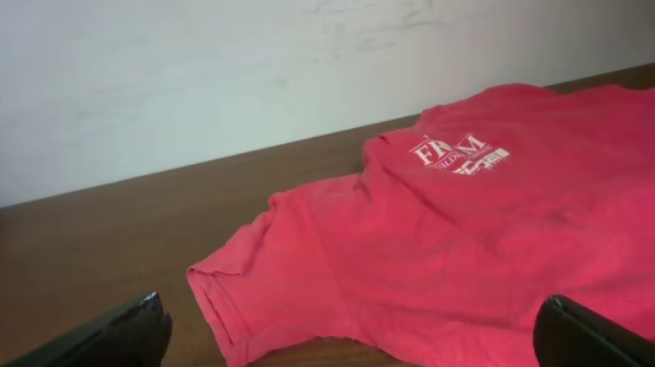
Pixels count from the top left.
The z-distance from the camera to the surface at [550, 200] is fourteen inches.
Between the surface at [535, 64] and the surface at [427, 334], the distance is nineteen inches.
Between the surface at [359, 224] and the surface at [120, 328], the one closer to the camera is the surface at [120, 328].
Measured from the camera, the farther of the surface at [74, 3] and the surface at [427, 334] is the surface at [74, 3].
